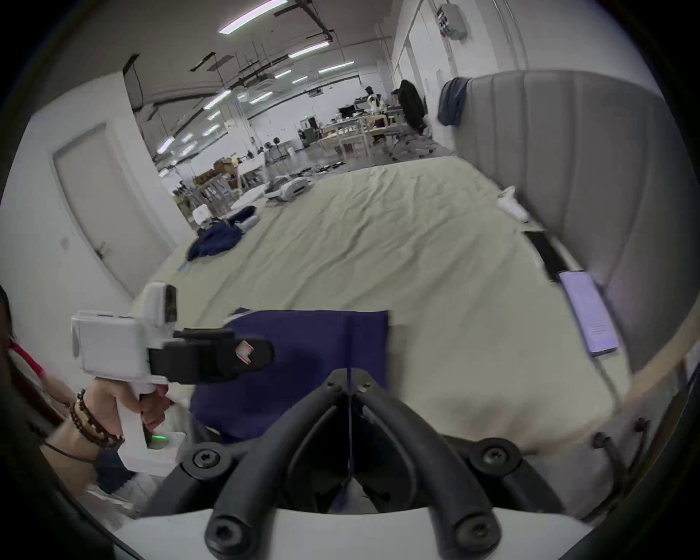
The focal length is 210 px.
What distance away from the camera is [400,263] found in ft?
1.284

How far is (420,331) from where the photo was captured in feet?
0.921

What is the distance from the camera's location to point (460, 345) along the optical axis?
0.804 feet

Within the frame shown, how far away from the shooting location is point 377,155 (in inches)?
125.69

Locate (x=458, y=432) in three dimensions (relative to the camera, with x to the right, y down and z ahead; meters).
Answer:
(0.121, 0.169, 0.169)

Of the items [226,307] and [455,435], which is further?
[226,307]

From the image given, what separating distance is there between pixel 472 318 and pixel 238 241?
0.804 m

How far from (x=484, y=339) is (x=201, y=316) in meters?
0.631

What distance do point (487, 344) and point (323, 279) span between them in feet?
1.050

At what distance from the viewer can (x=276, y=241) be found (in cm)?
62.1

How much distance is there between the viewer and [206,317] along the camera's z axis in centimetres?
45.6

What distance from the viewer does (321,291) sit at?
1.312 feet

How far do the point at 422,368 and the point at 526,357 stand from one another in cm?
14.7

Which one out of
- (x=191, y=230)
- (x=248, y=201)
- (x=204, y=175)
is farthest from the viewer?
(x=204, y=175)

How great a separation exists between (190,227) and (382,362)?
2.961 m

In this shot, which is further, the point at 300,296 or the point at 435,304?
the point at 300,296

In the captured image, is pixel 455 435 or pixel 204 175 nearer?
pixel 455 435

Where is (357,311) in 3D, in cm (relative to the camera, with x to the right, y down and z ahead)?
(1.1, 5.0, 34.0)

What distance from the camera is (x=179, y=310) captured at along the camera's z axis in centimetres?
52.9

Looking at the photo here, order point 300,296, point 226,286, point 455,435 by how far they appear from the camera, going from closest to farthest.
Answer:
point 455,435 < point 300,296 < point 226,286

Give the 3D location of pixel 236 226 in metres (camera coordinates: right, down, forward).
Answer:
(-0.474, -0.226, 0.768)

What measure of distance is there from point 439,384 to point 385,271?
0.226 metres

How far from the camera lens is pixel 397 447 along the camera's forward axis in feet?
0.176
